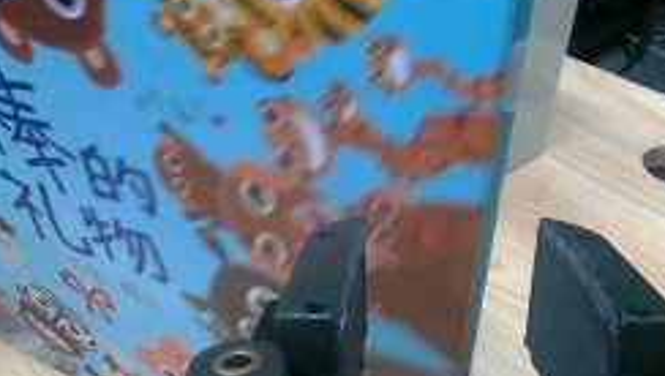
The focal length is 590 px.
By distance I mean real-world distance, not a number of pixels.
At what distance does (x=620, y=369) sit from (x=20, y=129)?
167 millimetres

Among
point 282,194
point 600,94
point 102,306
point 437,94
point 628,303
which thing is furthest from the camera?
point 600,94

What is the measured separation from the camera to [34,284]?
0.237 m

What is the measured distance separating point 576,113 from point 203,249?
36.3cm

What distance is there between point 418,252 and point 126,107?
2.85 inches

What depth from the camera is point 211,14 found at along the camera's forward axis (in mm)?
119

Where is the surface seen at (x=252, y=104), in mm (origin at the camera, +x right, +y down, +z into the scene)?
(-16, -17, 125)

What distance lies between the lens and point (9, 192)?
0.663ft

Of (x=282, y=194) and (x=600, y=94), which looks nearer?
(x=282, y=194)

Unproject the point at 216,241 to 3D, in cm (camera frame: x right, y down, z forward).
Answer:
(-3.0, 1.4, 15.7)

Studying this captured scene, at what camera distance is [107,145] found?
159 millimetres

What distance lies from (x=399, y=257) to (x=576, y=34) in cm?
180.0

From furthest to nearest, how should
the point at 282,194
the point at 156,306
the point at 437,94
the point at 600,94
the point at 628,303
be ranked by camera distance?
the point at 600,94
the point at 156,306
the point at 282,194
the point at 437,94
the point at 628,303

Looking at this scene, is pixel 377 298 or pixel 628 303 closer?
pixel 628 303

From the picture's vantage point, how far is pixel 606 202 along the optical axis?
357mm

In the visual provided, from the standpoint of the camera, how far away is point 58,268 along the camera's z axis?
21.8 centimetres

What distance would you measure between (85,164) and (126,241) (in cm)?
2.6

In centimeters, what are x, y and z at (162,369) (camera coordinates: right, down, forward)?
(-6.3, 6.8, 22.3)

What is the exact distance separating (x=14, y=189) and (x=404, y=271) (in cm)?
14.2

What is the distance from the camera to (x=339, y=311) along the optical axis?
7.2 cm

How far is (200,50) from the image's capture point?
124 mm

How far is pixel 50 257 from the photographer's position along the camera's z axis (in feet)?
0.709

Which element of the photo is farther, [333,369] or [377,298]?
[377,298]
